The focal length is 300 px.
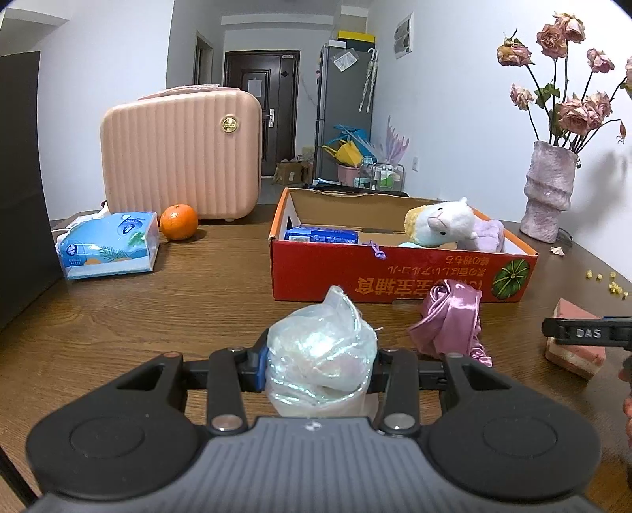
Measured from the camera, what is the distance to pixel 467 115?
45.94 inches

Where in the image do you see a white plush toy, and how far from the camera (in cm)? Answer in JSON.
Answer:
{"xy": [442, 225], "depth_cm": 30.4}

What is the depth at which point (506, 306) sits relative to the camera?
12.39 inches

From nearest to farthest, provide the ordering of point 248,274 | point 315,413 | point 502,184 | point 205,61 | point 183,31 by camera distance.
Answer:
point 315,413 → point 248,274 → point 502,184 → point 183,31 → point 205,61

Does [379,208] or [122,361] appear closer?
[122,361]

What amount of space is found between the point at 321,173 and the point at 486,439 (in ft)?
10.468

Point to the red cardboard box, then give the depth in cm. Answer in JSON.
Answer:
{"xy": [399, 278], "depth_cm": 29.7}

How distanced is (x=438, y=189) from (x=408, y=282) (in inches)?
56.61

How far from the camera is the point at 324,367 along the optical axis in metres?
0.101

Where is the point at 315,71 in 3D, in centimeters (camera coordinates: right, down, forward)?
(1.6, -299.9, 390.8)

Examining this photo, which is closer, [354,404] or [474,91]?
[354,404]

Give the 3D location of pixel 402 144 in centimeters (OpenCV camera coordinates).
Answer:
(65.4, -89.3, 201.8)

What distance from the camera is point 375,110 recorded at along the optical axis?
265.4cm

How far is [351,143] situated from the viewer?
2524mm

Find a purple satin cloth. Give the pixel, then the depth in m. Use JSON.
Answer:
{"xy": [450, 320], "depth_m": 0.197}

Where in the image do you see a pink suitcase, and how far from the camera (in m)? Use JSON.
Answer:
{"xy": [182, 154], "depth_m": 0.435}

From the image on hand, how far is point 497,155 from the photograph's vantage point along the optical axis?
0.990 meters

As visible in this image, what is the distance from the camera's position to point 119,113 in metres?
0.379

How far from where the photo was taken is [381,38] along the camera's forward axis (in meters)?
2.219

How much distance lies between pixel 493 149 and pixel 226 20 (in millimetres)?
4290

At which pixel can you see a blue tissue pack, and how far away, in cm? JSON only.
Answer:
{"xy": [109, 245], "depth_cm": 30.6}

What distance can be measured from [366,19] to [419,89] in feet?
6.838
